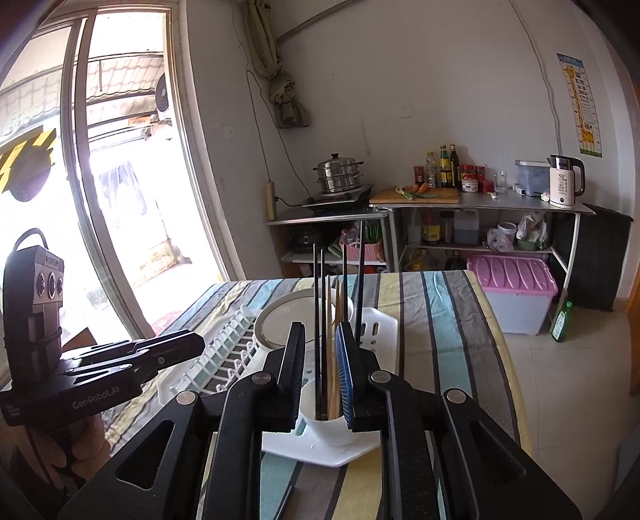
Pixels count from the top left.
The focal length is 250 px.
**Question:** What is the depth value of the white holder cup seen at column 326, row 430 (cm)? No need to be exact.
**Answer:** 21 centimetres.

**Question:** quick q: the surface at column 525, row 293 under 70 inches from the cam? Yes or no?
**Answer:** Yes.

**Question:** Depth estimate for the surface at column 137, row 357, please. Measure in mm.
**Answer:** 114 millimetres.

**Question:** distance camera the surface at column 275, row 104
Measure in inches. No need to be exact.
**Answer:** 56 inches.

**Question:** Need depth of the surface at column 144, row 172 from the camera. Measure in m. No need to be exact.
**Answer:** 2.20 metres.

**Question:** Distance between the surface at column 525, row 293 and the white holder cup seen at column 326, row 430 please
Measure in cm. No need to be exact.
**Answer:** 119 centimetres.

